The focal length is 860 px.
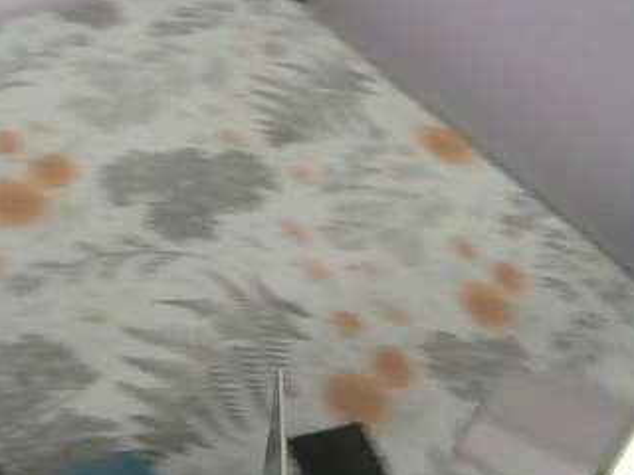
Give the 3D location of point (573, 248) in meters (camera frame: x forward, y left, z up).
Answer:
(0.694, -0.203, -0.009)

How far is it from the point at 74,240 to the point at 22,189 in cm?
5.0

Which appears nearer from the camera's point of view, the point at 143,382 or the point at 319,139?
the point at 143,382

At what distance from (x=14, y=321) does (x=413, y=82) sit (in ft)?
1.521

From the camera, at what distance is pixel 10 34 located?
2.049 feet

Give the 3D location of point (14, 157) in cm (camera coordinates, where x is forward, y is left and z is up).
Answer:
(54.3, 19.5, 5.2)

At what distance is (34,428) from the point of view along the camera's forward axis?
0.424m

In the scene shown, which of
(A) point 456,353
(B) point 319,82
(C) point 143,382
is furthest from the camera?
(B) point 319,82

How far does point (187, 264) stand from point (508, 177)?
31.7cm

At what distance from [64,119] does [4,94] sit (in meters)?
0.044

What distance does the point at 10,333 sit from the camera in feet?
1.492

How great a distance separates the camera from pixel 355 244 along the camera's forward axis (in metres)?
0.606

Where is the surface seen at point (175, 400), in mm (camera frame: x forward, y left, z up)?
(465, 78, -89)

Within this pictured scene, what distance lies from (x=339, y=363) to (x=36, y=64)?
309mm

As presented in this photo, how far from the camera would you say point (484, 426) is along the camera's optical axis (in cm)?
18.7

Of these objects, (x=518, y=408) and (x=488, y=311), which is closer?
(x=518, y=408)

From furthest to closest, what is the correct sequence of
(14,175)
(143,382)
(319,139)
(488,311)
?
(319,139)
(488,311)
(14,175)
(143,382)

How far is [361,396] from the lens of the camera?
0.516 metres

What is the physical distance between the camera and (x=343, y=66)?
758mm

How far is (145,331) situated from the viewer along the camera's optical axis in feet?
1.605

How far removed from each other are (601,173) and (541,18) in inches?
5.63

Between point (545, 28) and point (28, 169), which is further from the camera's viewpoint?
point (545, 28)

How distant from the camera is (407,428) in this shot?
1.676 ft
